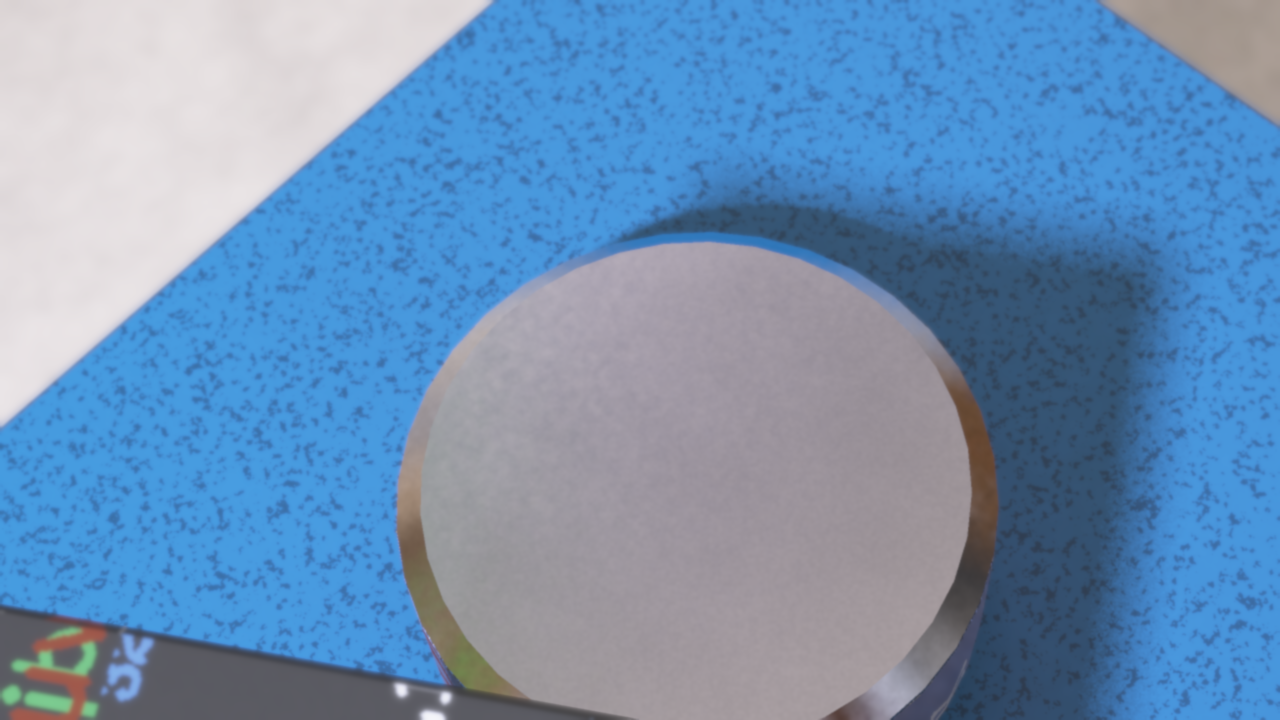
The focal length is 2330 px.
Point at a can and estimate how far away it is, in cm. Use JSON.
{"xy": [701, 492], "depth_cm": 32.5}
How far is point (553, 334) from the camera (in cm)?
33.8
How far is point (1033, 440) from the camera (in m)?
0.36
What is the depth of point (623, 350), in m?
0.34
